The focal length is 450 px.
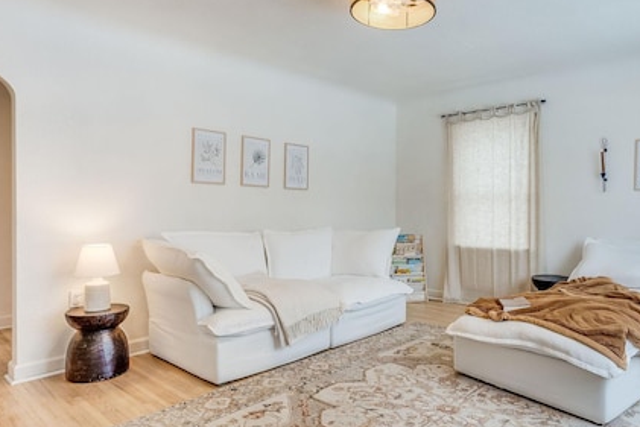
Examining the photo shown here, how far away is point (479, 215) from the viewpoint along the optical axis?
4900 mm

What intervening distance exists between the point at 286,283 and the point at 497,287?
99.4 inches

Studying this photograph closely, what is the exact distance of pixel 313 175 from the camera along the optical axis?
4986 mm

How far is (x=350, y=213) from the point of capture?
17.6 ft

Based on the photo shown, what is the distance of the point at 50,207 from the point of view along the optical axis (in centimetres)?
330

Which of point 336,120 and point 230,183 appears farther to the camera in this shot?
point 336,120

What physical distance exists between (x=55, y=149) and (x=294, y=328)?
6.70ft

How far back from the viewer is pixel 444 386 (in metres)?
2.73

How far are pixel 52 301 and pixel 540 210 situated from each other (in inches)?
168

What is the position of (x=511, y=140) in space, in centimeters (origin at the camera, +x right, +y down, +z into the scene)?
(204, -77, 462)

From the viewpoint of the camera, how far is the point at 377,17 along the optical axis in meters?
2.79

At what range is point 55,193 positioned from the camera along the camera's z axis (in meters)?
3.31

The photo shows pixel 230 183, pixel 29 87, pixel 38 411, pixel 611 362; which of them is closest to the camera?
pixel 611 362

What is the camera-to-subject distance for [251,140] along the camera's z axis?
442cm

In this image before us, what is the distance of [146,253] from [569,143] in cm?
393

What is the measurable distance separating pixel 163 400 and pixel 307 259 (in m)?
1.84

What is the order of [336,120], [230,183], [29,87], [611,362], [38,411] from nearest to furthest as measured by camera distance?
[611,362] < [38,411] < [29,87] < [230,183] < [336,120]

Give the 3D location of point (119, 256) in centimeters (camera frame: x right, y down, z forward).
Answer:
(-150, 33, 362)

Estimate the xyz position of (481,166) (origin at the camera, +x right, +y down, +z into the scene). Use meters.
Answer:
(1.80, -0.52, 4.87)

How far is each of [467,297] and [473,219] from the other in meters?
0.90

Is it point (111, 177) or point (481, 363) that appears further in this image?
point (111, 177)

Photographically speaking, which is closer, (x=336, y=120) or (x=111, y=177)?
(x=111, y=177)

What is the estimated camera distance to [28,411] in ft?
8.78
